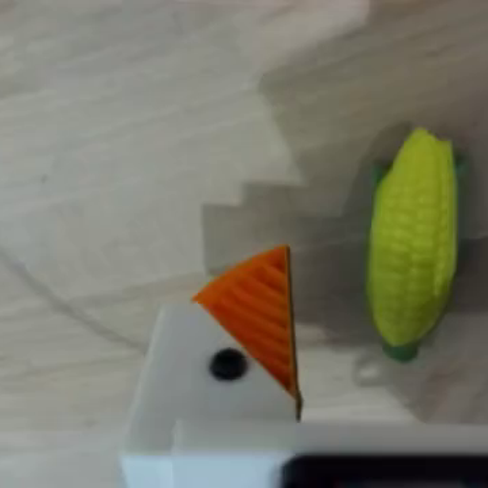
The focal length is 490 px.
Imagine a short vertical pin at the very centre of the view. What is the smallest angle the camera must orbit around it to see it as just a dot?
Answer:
about 29°
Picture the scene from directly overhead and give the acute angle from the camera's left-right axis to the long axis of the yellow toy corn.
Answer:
about 87°
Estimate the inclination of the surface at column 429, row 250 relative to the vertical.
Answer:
about 82°
